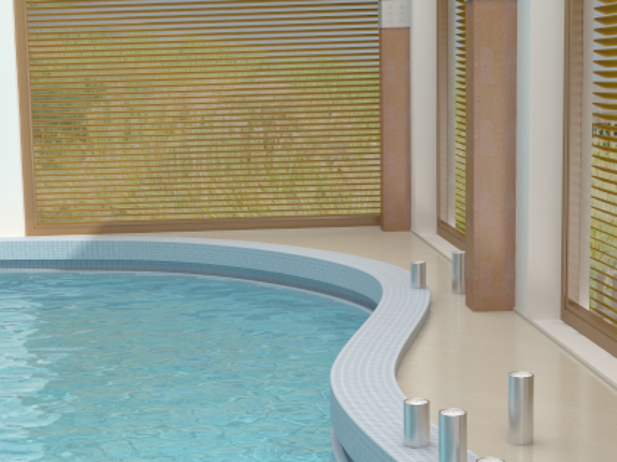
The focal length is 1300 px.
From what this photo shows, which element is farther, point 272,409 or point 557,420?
point 272,409

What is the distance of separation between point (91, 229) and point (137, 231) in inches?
20.4

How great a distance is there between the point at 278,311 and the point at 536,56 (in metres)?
3.33

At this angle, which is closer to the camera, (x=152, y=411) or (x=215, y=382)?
(x=152, y=411)

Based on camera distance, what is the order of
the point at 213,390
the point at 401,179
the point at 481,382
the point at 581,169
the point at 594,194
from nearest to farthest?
the point at 481,382
the point at 213,390
the point at 581,169
the point at 401,179
the point at 594,194

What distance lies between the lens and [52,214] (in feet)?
80.7

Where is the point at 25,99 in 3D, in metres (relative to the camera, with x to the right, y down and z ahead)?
(-3.16, -1.48, 14.43)

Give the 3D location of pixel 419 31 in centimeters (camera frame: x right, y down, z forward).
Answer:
(114, -208, 1385)

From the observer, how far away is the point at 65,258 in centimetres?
1360

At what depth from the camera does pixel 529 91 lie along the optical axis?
8927 millimetres

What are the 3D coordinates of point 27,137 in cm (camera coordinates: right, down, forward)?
(-316, -106, 1448)

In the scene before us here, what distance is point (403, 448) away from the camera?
5735 mm

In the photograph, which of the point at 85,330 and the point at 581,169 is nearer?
the point at 581,169

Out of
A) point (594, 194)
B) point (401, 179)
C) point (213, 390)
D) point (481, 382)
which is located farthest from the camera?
point (594, 194)

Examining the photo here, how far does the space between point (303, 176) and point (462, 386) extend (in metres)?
14.5

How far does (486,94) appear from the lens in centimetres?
929

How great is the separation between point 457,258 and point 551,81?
1.83 m

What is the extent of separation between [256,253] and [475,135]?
12.4 ft

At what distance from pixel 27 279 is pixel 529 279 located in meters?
5.97

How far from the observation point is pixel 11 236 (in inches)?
568

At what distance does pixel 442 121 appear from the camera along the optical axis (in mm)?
13845

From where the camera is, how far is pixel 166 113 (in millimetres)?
23268

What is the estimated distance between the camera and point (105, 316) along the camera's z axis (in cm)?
1097
